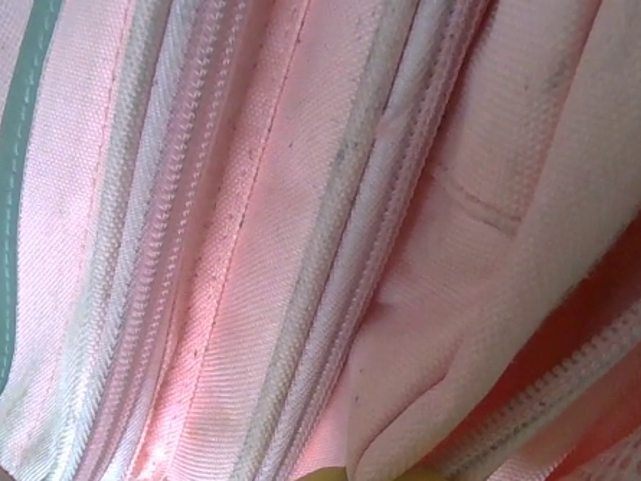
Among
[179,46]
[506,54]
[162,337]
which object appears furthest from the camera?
[162,337]

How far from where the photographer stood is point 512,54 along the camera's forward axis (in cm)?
7.9

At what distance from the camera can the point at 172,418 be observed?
0.410ft

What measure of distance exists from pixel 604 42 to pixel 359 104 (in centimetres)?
3.5

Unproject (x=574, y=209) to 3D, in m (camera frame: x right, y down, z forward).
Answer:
(0.032, -0.004, 0.071)

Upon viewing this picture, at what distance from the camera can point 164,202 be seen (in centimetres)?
11.0

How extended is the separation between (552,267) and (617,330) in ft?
0.049

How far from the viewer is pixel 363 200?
92 mm

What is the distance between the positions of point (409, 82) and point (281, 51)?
27 millimetres

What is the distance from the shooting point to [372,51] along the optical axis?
0.086 m

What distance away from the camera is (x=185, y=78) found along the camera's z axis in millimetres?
102

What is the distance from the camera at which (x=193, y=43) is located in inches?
3.94

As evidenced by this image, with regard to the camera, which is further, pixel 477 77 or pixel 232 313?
pixel 232 313

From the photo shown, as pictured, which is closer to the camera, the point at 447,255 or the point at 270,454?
the point at 447,255

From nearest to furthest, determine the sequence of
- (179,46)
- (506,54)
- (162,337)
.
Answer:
(506,54) < (179,46) < (162,337)

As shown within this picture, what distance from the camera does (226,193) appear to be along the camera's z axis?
11.3cm

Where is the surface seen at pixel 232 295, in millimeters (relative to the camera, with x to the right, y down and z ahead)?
(-17, 11, 114)

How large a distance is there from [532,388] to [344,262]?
3.6cm

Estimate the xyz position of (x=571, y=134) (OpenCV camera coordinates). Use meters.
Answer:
(0.031, -0.013, 0.070)

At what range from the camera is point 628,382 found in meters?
0.088

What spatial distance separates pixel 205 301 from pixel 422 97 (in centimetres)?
6.1
